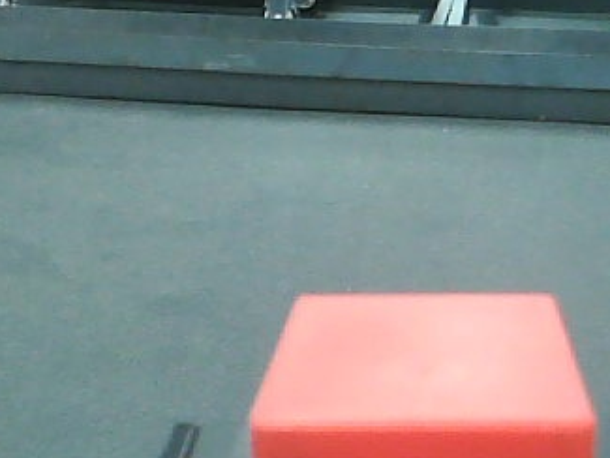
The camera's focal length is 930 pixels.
Tell me how far into the scene the dark mat at pixel (94,241) sits, measured from the camera. Reply in plain English.
Roughly 780 millimeters from the viewpoint.
Let me know the depth of the spot at pixel (415,415). Reply in plain English.
The camera is 87 millimeters from the spot at pixel (415,415).
what is distance of the spot at pixel (207,44) to the camera
Reply in plain English.
Roughly 1077 millimeters from the viewpoint.
farther from camera: the spot at pixel (370,365) than the spot at pixel (81,47)? Reply YES or NO.
NO
How far into the scene is the spot at pixel (336,132), counting from the camera? Reply in plain English.
Approximately 998 millimeters.
Can you tell how far the spot at pixel (552,291) is from the camera? Reply in plain English.
The spot at pixel (552,291) sits about 675 millimeters away.
I'd like to know the distance between the spot at pixel (370,365) and the dark mat at pixel (94,241). Reply in plain English.
About 706 millimeters, straight-line.
Compute the norm of the vector from the spot at pixel (415,415) to the spot at pixel (336,132). Reply in plain English.
Just about 920 millimeters.
